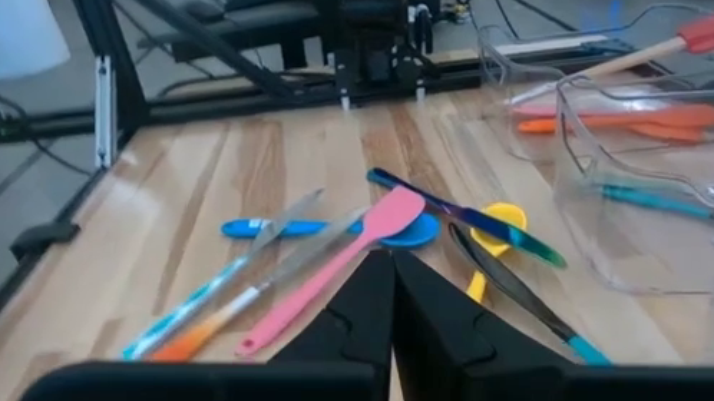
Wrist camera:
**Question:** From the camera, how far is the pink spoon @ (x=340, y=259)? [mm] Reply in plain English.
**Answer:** That's 380 millimetres.

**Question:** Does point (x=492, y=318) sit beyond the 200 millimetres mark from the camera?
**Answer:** no

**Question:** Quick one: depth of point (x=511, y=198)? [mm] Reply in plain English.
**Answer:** I'd say 449 millimetres.

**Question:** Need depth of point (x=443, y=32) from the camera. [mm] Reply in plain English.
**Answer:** I'd estimate 3442 millimetres.

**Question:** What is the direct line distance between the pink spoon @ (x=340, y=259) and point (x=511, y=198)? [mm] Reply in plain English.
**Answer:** About 182 millimetres, straight-line.

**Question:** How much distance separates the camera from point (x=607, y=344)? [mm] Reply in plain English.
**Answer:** 307 millimetres.

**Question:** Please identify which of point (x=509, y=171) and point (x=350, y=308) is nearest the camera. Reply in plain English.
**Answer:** Point (x=350, y=308) is nearer the lens.

